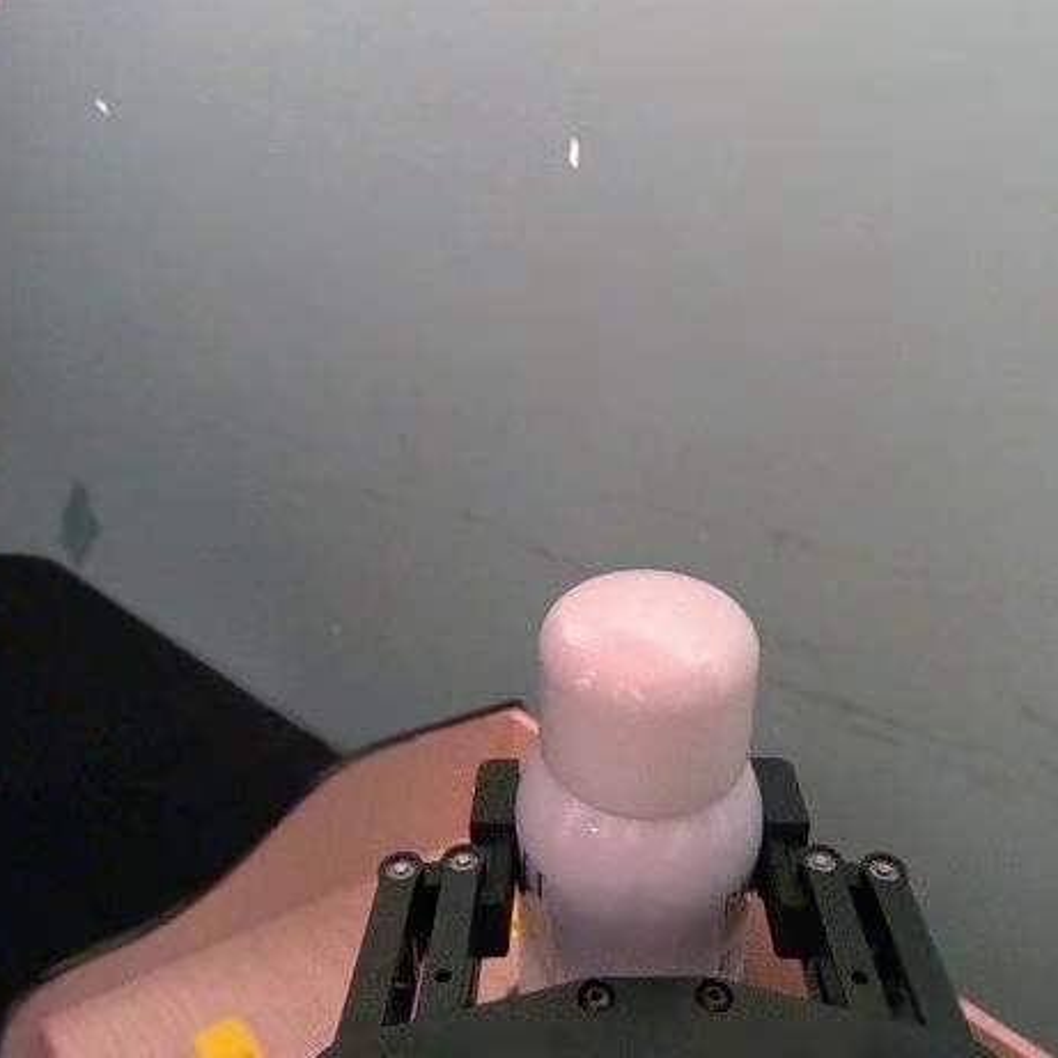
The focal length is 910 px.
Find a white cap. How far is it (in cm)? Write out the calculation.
Pixel: (648, 655)
Edge pixels: (540, 694), (753, 694)
Span in pixels = 753 - 540 = 213 px
Real span ≈ 3.1 cm
Depth = focal length · real span / span in pixels = 910 · 3.1 / 213 = 13.2 cm
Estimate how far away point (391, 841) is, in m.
0.341
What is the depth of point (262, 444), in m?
0.578
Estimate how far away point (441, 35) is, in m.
0.430
